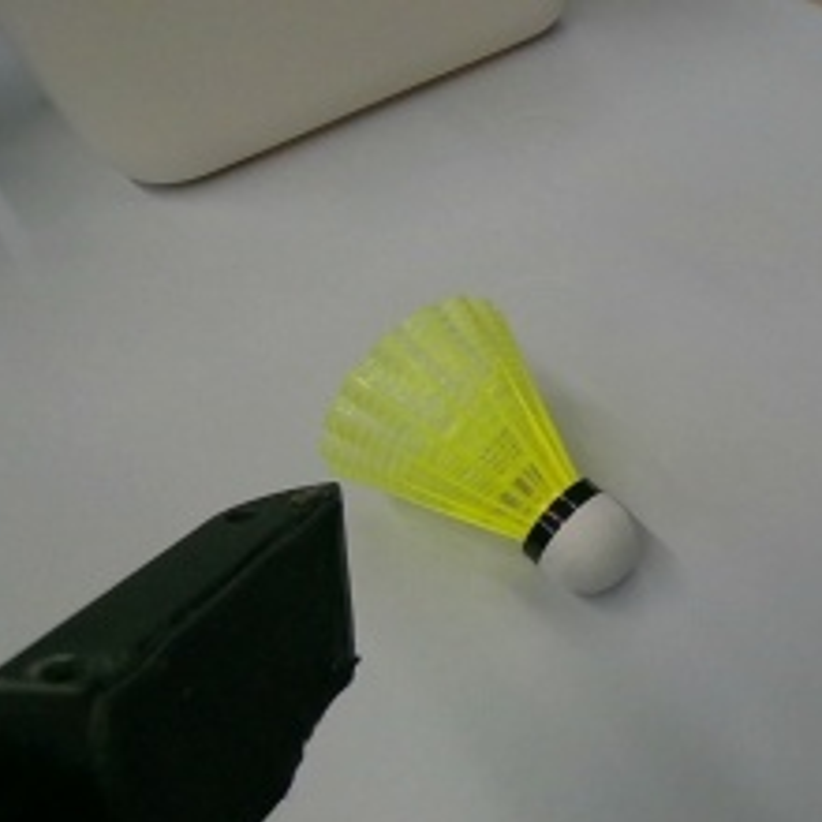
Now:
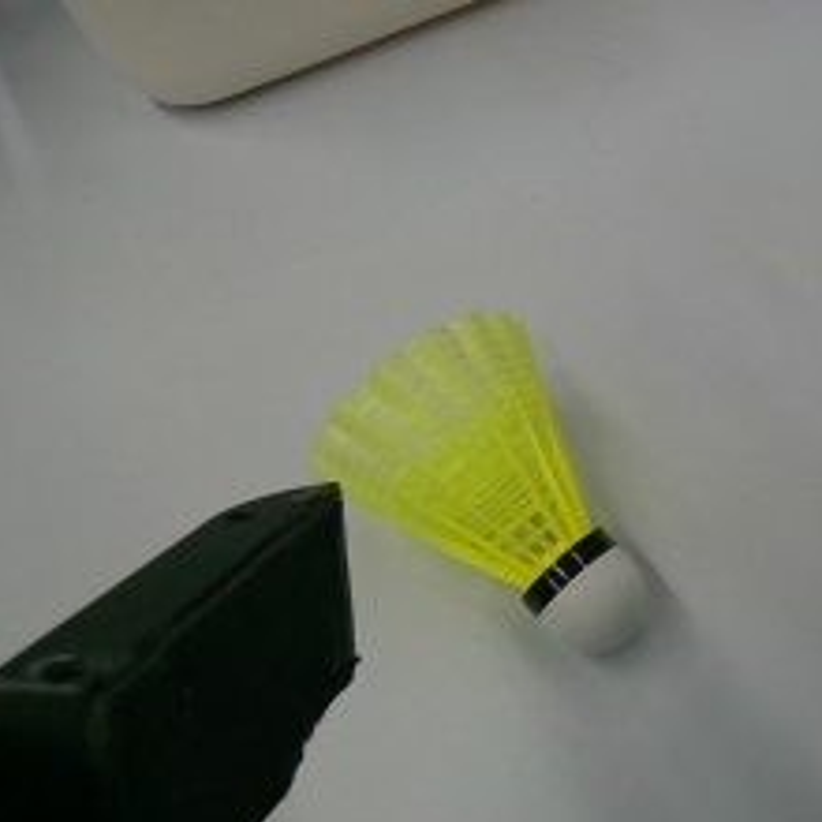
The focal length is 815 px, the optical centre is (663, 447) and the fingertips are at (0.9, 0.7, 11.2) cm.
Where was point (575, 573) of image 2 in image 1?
[568, 515]
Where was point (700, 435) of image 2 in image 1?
[668, 407]
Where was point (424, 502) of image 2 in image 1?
[426, 462]
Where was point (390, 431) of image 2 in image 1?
[394, 398]
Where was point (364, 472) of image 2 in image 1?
[371, 440]
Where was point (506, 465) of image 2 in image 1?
[499, 422]
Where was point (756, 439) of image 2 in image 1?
[720, 406]
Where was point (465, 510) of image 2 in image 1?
[464, 466]
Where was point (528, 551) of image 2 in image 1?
[523, 501]
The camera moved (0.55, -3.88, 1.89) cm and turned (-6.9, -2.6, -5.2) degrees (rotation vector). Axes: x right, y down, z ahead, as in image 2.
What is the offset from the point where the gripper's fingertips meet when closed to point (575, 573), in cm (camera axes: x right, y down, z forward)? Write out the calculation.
Match in image 1: (568, 515)
Lens distortion: small
Corrected for the turn = (568, 515) rotated by (6.9, 2.6, 5.2) degrees = (604, 410)
Disparity in y = 410 - 573 = -163 px
Pixels from centre = 410 - 447 = -37 px
Depth = (focal length * move down - pixels from centre * move ahead) / disparity = (815 * (-3.88) - (-37) * 1.89) / (-163) = (-3162.2 - (-69.93)) / (-163) = -3092.27 / (-163) = 19.0 cm
Right of the camera = (x - centre x) * depth / focal length = (575 - 663) * 19.0 / 815 = -2.1 cm
Down from the camera = (y - centre y) * depth / focal length = (573 - 447) * 19.0 / 815 = 2.9 cm
Offset = (right, down, depth) - fingertips = (-2.1, 2.9, 19.0) - (0.9, 0.7, 11.2) = (-3.0, 2.2, 7.8) cm
Between the fingers? no
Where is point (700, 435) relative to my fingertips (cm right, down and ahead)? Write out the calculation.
Match in image 1: (668, 407)
Lens distortion: small
Corrected for the turn = (668, 407) rotated by (6.9, 2.6, 5.2) degrees = (713, 310)
Disparity in y = 310 - 435 = -125 px
Pixels from centre = 310 - 447 = -137 px
Depth = (focal length * move down - pixels from centre * move ahead) / disparity = (815 * (-3.88) - (-137) * 1.89) / (-125) = (-3162.2 - (-258.93)) / (-125) = -2903.27 / (-125) = 23.2 cm
Right of the camera = (x - centre x) * depth / focal length = (700 - 663) * 23.2 / 815 = 1.1 cm
Down from the camera = (y - centre y) * depth / focal length = (435 - 447) * 23.2 / 815 = -0.3 cm
Offset = (right, down, depth) - fingertips = (1.1, -0.3, 23.2) - (0.9, 0.7, 11.2) = (0.2, -1.0, 12.0) cm
Between the fingers? no
